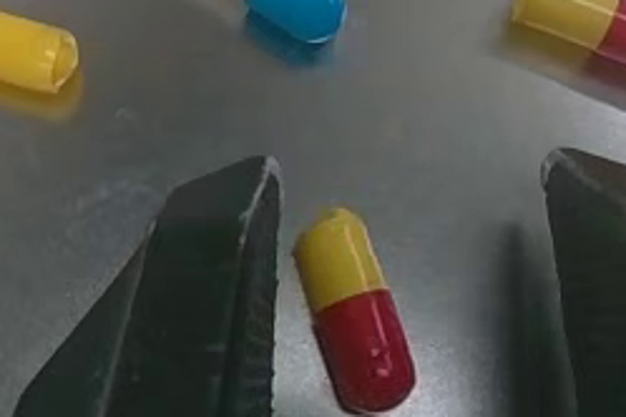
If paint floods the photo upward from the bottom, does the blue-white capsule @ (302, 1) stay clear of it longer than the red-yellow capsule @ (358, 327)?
Yes.
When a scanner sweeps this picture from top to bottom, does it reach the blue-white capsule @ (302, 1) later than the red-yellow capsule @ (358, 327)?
No.
